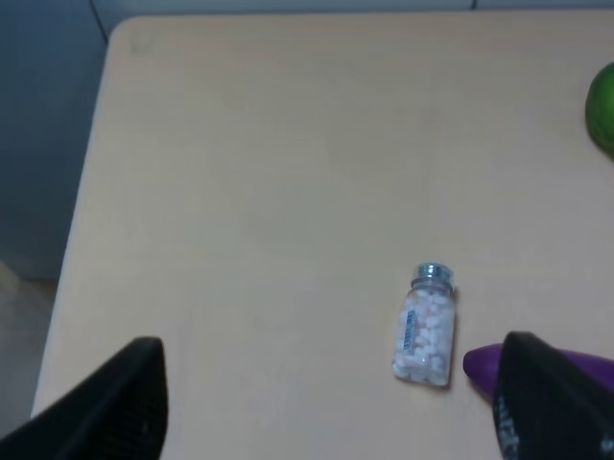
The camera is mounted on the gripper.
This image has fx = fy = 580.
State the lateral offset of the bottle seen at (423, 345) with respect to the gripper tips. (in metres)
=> 0.073 right
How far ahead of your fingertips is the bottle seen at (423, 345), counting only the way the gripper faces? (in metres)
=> 0.231
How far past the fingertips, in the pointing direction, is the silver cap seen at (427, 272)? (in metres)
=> 0.272
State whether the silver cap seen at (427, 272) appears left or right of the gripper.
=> right
